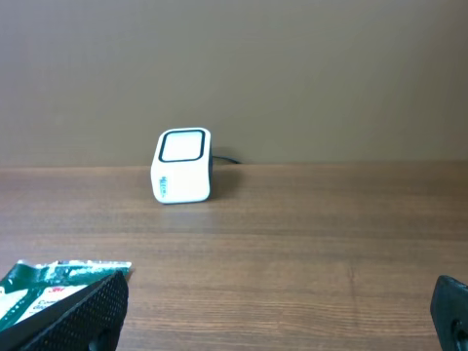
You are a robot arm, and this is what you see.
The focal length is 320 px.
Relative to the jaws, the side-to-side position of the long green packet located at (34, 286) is 10.8 in left.
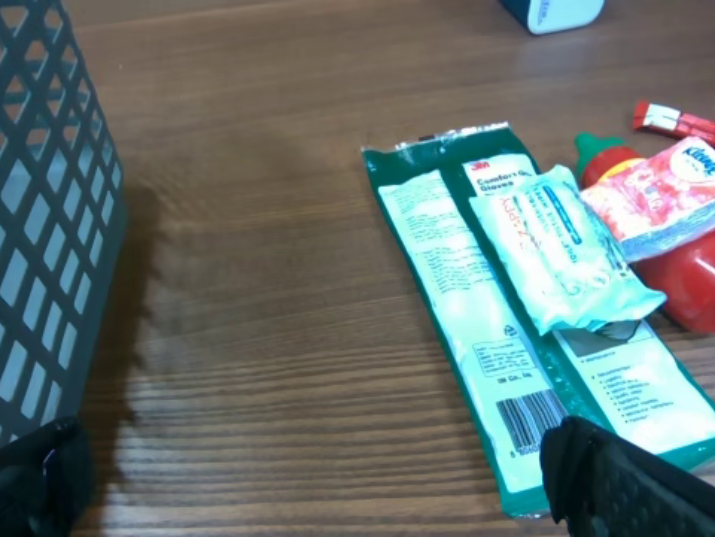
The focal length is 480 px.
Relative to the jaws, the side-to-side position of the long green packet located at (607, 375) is 6.6 in right.
